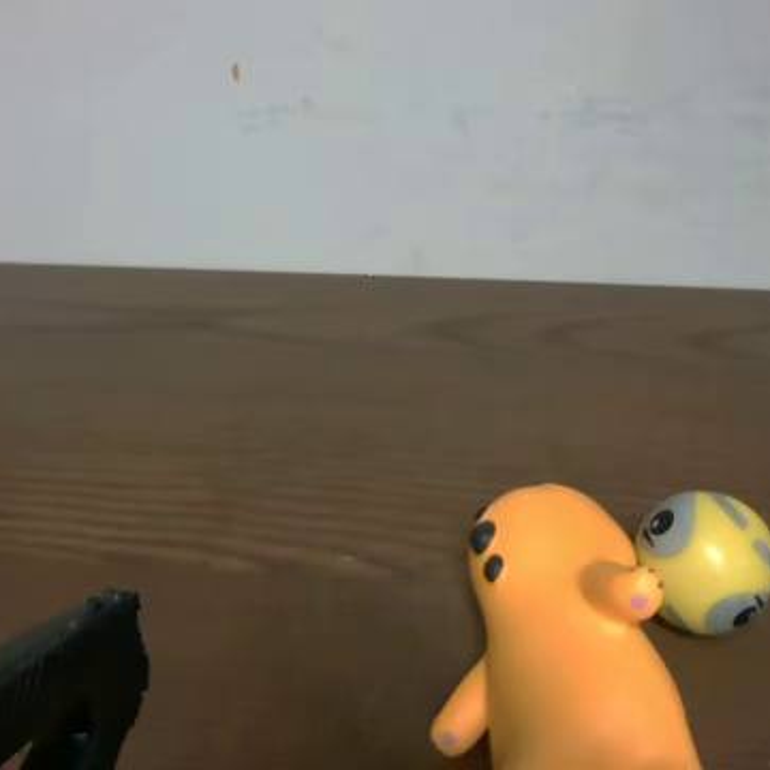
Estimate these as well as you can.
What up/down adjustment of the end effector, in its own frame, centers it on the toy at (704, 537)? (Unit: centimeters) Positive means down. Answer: 10.6
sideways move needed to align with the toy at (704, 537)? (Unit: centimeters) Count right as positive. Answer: 9.8
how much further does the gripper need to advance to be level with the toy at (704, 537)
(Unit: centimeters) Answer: 15.5
